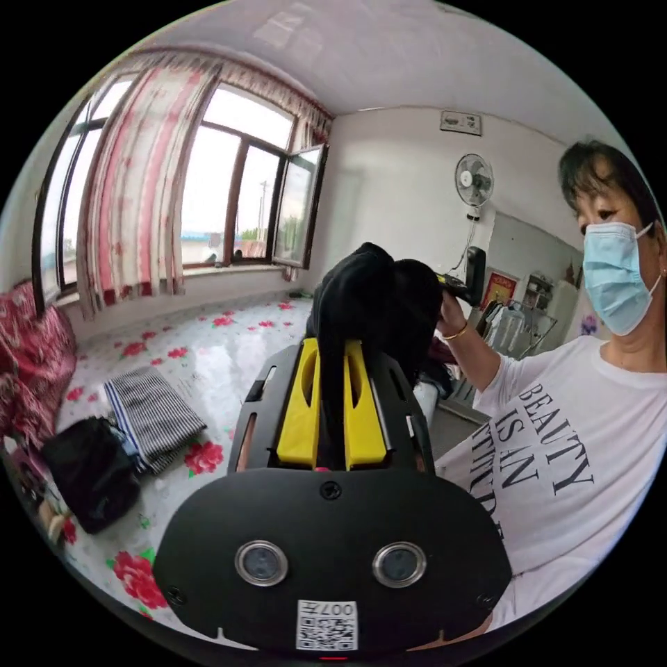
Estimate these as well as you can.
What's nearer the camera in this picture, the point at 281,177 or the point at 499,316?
point at 281,177
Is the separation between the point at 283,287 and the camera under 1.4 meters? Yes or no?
No.
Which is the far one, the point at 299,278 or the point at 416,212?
point at 299,278
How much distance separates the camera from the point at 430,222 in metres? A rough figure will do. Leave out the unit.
1.5
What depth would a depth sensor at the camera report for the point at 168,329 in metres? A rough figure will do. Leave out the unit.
1.2
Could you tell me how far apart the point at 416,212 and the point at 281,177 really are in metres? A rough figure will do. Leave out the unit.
1.6
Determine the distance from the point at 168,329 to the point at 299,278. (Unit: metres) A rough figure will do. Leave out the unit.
1.7
